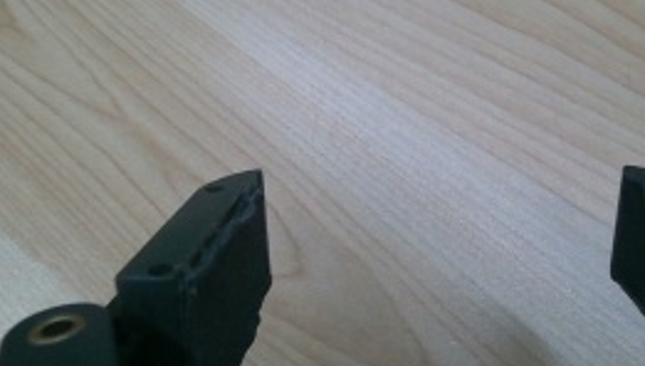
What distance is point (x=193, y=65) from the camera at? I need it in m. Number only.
0.16
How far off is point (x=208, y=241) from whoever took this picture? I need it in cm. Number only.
7
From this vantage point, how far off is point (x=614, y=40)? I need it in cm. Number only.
15
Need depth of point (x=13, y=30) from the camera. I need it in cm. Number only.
17
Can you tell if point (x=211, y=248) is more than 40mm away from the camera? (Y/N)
Y.
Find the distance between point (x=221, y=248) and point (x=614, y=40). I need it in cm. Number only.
14
